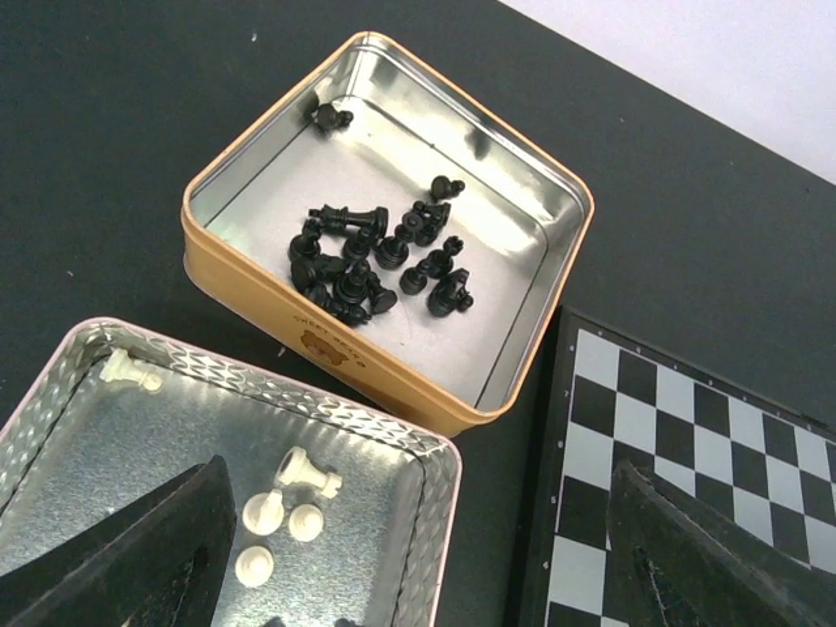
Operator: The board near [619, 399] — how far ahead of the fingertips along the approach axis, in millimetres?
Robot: About 198 millimeters.
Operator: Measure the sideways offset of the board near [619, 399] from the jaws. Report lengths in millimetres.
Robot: 123 millimeters right.
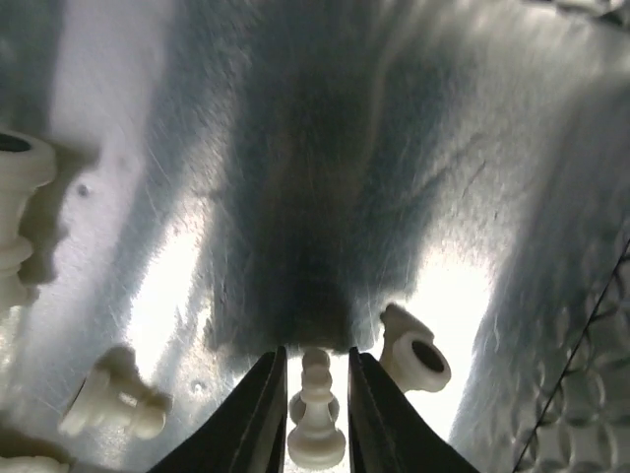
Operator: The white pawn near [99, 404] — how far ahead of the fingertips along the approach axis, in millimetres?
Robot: About 5 millimeters.
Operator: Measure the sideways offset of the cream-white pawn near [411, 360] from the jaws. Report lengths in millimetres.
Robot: 23 millimeters right.
